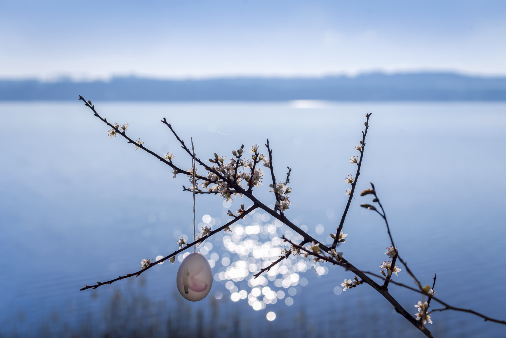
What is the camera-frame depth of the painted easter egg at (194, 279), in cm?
76.0
